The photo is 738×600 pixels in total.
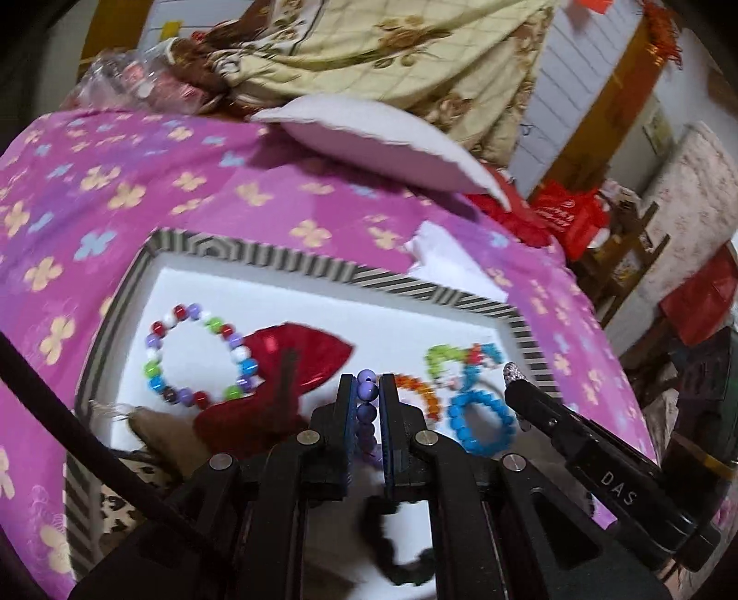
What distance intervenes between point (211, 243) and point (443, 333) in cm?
20.2

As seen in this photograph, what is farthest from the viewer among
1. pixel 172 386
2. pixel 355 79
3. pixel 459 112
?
pixel 459 112

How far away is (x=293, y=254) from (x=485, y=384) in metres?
0.190

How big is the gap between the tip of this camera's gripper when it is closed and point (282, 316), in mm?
86

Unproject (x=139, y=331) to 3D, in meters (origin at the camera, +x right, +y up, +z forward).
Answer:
(-0.140, -0.013, 0.131)

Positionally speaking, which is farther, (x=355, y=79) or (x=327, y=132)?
(x=355, y=79)

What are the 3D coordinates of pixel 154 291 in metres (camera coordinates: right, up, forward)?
(-0.145, 0.013, 0.151)

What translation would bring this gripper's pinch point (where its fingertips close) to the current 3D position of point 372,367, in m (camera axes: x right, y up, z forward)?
(0.002, -0.005, 0.061)

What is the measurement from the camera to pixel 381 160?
0.369m

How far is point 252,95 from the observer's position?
1.616ft

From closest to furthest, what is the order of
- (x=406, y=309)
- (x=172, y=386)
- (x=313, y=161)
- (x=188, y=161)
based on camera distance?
(x=172, y=386)
(x=406, y=309)
(x=188, y=161)
(x=313, y=161)

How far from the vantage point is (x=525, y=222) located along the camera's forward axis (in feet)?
1.888

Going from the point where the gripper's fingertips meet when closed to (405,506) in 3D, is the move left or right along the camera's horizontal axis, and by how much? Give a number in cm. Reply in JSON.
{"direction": "right", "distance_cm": 2.1}

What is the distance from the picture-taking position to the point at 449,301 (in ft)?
0.805

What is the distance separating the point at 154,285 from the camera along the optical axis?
0.502 ft

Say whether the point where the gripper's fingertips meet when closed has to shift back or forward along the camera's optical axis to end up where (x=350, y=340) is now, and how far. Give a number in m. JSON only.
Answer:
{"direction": "forward", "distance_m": 0.068}

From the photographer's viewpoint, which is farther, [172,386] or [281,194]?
[281,194]

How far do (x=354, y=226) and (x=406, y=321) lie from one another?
13.7cm

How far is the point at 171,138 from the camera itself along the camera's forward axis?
0.947 feet

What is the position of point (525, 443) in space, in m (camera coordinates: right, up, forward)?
(0.137, -0.117, 0.202)

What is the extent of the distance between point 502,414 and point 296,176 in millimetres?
357

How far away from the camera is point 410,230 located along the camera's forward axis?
0.360 metres

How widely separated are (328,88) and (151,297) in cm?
68.4

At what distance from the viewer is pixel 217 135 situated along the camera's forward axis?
337mm

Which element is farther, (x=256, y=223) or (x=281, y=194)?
(x=281, y=194)

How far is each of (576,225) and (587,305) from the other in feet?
1.843

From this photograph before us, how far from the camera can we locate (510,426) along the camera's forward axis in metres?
0.204
